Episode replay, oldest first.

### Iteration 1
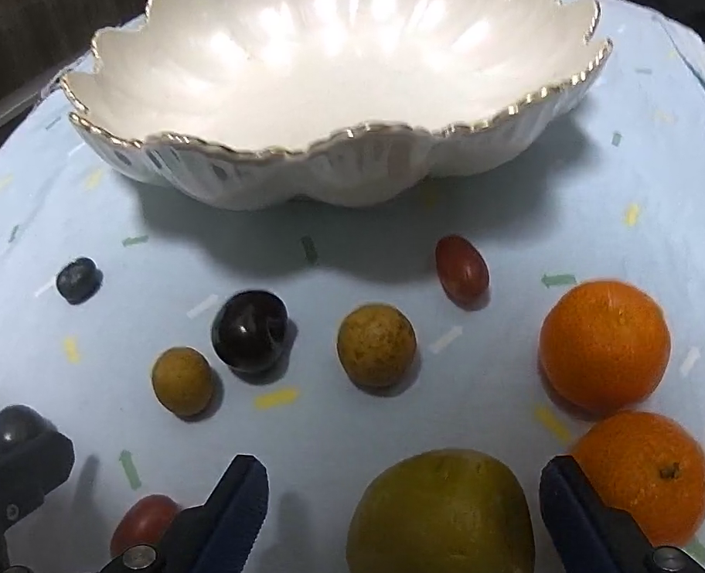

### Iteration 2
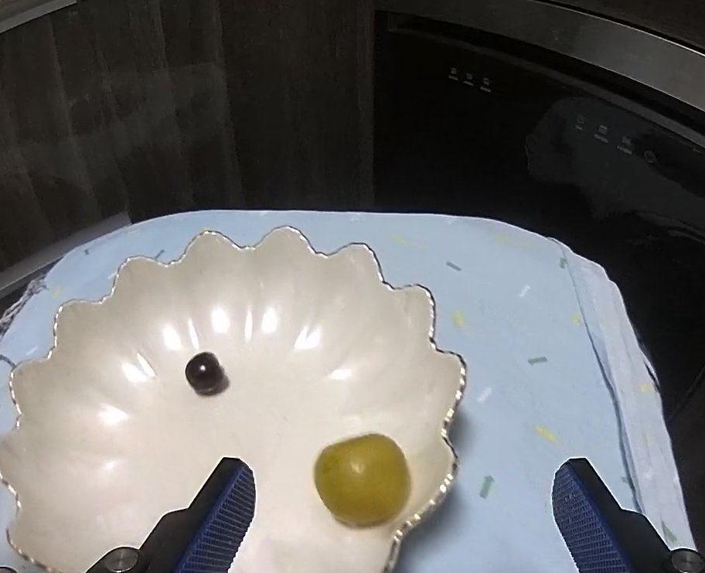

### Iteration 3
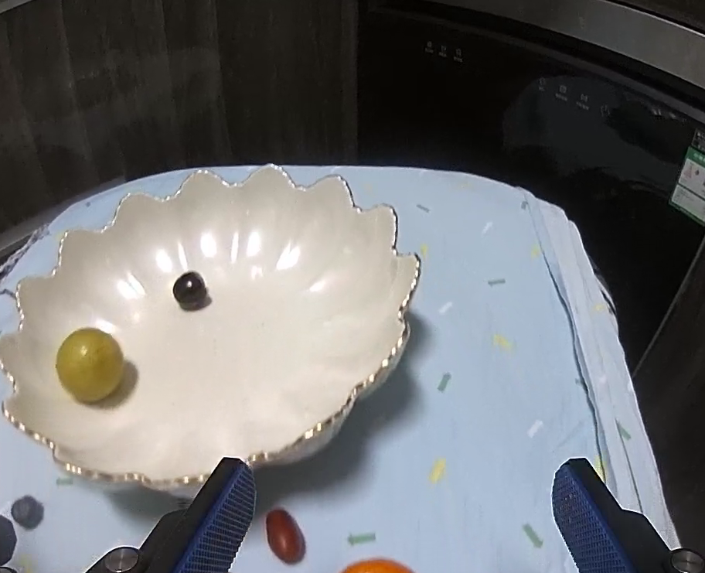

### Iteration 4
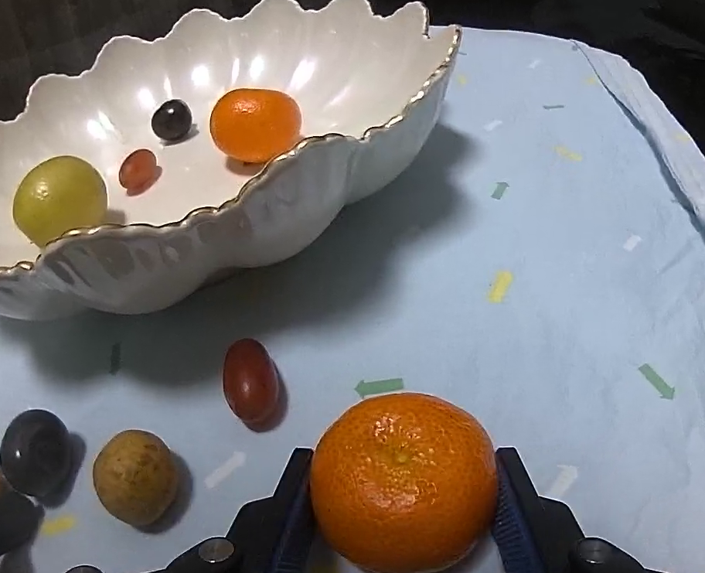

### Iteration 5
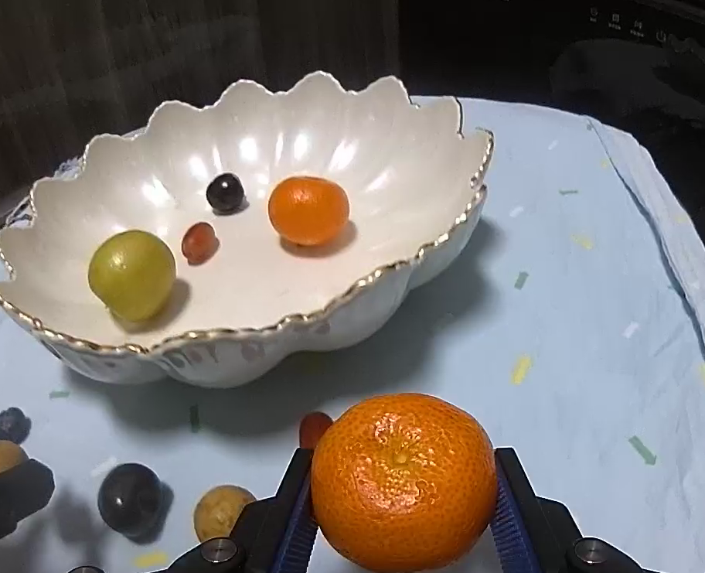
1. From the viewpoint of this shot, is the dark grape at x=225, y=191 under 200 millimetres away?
No
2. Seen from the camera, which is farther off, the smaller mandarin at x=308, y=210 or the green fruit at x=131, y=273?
The smaller mandarin
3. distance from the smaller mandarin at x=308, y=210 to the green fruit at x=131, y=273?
Approx. 98 millimetres
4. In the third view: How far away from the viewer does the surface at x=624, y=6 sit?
Approx. 331 millimetres
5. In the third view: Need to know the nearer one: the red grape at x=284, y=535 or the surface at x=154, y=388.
The red grape at x=284, y=535
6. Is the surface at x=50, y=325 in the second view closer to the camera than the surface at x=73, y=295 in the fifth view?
No
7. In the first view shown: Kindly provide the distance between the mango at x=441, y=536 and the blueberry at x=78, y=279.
Approx. 187 millimetres
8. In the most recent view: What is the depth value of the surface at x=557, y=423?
Approx. 175 millimetres
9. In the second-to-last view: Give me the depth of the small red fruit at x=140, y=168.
Approx. 231 millimetres
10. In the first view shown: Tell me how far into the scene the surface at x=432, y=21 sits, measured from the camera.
Approx. 290 millimetres
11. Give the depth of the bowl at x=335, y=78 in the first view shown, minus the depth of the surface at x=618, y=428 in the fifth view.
106 millimetres
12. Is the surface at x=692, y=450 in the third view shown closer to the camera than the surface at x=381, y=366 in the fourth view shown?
No
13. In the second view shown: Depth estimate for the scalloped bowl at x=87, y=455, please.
Approx. 265 millimetres
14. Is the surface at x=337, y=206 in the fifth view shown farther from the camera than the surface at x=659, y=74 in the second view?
No
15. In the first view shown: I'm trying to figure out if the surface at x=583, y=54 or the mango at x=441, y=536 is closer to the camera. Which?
The mango at x=441, y=536
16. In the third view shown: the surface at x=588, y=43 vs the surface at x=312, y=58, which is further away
The surface at x=312, y=58
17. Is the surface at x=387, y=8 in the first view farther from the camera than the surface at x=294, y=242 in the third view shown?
No
